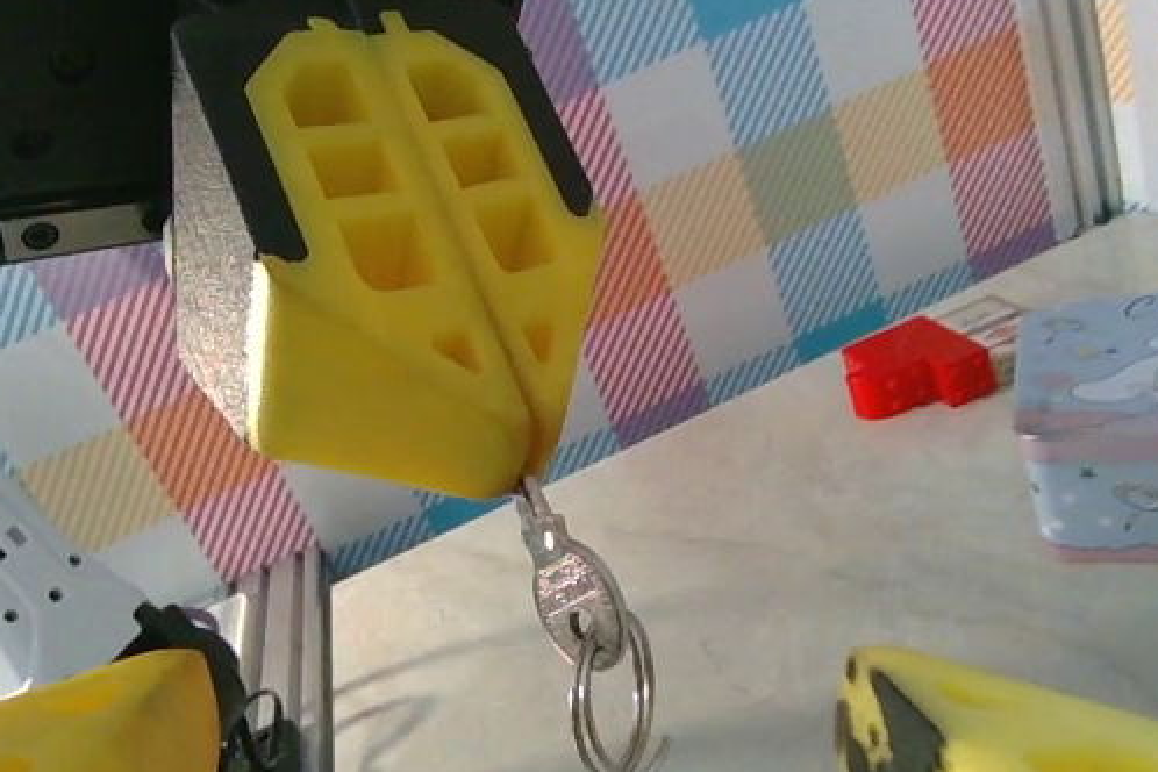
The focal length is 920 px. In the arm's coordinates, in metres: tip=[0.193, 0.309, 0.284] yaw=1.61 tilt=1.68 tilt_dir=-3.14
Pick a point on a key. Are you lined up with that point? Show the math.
Key: at (559, 582)
Where the gripper would land, going straight down: below the image
Error right in the image ≈ 0.004 m
Error up in the image ≈ 0.021 m
Image right, in the arm's axes = (cos(yaw), sin(yaw)) = (cos(1.61), sin(1.61)) = (-0.039, 0.999)
Image up, in the arm's axes = (-sin(yaw), cos(yaw)) = (-0.999, -0.039)
Move = error right * image right + error up * image up = 0.004 * (-0.039, 0.999) + 0.021 * (-0.999, -0.039) = (-0.021, 0.003) m
New position = tip + move = (0.193, 0.309) + (-0.021, 0.003) = (0.172, 0.312) m
Length of the move = sqrt((-0.021)^2 + 0.003^2) = 0.021 m
Lined up (within 0.02 m)? 0.021 >= 0.02, so no
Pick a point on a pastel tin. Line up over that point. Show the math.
Pastel tin: at (1126, 408)
Where the gripper would land, going straight down: below the image
Error right in the image ≈ 0.220 m
Error up in the image ≈ 0.300 m
Image right, in the arm's axes = (cos(yaw), sin(yaw)) = (cos(1.61), sin(1.61)) = (-0.039, 0.999)
Image up, in the arm's axes = (-sin(yaw), cos(yaw)) = (-0.999, -0.039)
Move = error right * image right + error up * image up = 0.220 * (-0.039, 0.999) + 0.300 * (-0.999, -0.039) = (-0.308, 0.208) m
New position = tip + move = (0.193, 0.309) + (-0.308, 0.208) = (-0.115, 0.517) m
Length of the move = sqrt((-0.308)^2 + 0.208^2) = 0.372 m
Already lined up (within 0.02 m)? 0.372 >= 0.02, so no
